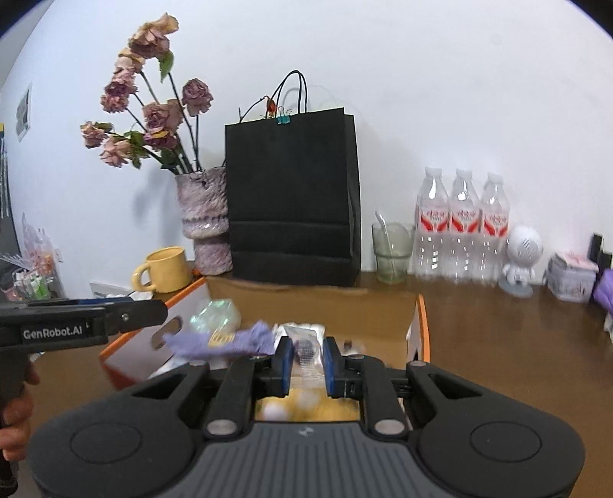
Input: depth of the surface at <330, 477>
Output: About 4.2 centimeters.
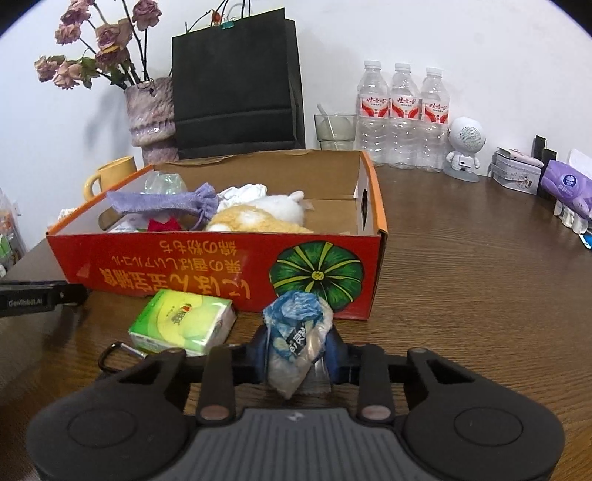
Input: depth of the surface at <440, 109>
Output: About 42.2 centimeters.
